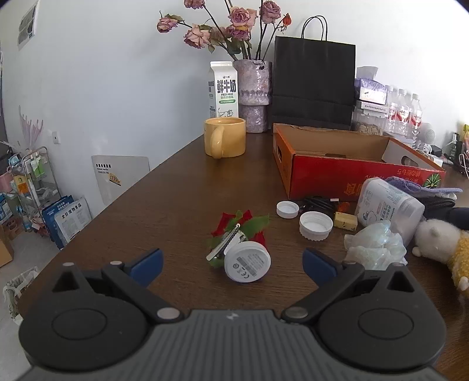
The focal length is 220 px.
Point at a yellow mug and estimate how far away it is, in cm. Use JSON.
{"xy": [223, 134], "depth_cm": 44.5}
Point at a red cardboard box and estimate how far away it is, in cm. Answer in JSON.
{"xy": [318, 161], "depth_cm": 27.7}
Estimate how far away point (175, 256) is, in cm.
22.0
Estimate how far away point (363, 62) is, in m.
0.555
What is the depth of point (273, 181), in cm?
37.4
